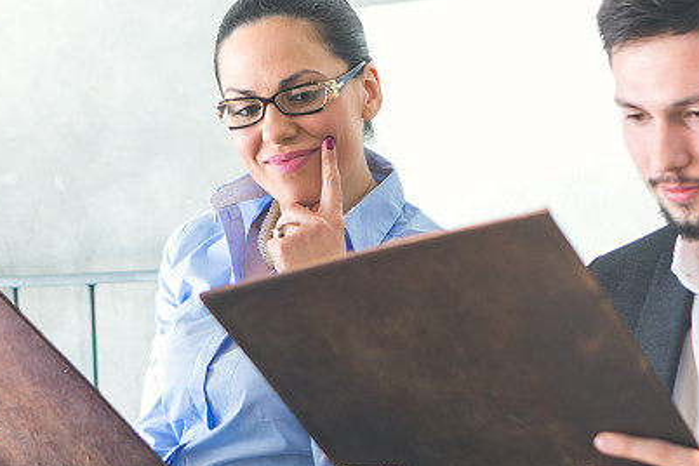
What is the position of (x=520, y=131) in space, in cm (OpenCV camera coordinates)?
(29, -17, 255)

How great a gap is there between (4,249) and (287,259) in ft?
8.98

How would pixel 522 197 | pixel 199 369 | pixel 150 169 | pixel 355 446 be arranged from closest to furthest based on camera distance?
pixel 355 446, pixel 199 369, pixel 522 197, pixel 150 169

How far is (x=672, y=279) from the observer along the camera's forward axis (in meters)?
1.79

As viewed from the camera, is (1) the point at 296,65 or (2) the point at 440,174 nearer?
(1) the point at 296,65

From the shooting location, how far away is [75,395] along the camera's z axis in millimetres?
1468

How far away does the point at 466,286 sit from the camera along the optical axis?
43.2 inches

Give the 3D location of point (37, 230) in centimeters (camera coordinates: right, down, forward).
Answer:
(-92, -1, 445)

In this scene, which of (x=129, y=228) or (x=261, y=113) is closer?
(x=261, y=113)

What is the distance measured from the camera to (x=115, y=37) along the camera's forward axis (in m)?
4.30

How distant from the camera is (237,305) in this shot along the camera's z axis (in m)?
1.19

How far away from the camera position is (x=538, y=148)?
2.53 metres

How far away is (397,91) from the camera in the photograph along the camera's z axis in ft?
8.84

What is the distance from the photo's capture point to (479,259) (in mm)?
1068

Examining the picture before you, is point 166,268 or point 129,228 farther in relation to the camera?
point 129,228

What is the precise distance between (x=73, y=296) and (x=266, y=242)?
2.33m

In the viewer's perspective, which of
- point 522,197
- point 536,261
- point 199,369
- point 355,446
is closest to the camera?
point 536,261

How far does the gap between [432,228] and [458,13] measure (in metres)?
0.64

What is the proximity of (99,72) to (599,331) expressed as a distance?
343 cm

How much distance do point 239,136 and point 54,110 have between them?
2.45 metres

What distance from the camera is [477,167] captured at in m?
2.59

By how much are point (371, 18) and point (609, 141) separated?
0.54 metres

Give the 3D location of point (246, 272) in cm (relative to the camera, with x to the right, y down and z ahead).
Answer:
(-15, 6, 211)
